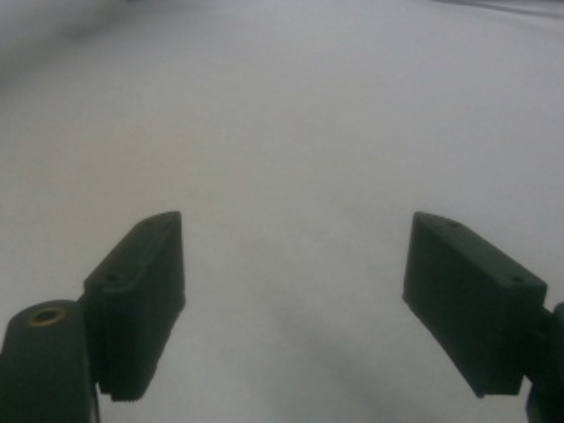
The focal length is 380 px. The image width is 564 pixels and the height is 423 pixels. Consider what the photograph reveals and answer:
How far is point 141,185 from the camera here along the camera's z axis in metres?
0.21

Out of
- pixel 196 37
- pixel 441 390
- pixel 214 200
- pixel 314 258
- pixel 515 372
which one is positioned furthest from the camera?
pixel 196 37

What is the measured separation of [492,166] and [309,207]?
98 millimetres

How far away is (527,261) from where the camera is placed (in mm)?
171

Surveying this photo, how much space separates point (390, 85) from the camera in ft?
0.82

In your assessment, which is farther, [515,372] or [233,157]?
[233,157]

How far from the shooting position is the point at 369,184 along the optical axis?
204 millimetres

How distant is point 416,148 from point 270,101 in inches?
3.80

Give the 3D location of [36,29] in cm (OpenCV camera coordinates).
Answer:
(-23.0, -17.1, 34.3)

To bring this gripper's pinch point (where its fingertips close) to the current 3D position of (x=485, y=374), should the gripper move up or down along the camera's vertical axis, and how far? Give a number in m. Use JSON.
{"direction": "down", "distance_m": 0.023}

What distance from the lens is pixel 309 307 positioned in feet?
0.54

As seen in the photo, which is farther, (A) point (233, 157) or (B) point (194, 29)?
(B) point (194, 29)

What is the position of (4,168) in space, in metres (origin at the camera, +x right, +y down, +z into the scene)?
(-0.177, -0.027, 0.232)

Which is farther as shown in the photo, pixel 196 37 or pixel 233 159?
pixel 196 37

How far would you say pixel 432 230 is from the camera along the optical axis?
0.09 m

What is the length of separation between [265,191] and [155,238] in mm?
126

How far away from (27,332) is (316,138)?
189 millimetres

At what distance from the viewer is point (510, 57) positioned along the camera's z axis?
0.26 meters

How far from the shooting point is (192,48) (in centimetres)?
29.7

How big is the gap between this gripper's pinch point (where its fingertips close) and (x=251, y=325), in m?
0.07

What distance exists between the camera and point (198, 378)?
5.88 inches

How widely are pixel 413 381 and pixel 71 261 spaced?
0.17m

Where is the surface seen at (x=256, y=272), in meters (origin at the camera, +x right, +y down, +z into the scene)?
(-0.012, 0.028, 0.177)

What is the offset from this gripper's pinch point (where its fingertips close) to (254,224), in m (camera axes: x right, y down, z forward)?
(-0.017, -0.002, 0.081)

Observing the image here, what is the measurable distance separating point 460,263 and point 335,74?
0.21 m

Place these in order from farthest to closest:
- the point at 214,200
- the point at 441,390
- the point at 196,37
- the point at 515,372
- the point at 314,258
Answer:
the point at 196,37 > the point at 214,200 > the point at 314,258 > the point at 441,390 > the point at 515,372

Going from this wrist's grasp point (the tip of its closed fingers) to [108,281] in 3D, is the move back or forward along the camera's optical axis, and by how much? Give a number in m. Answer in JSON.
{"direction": "back", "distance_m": 0.045}
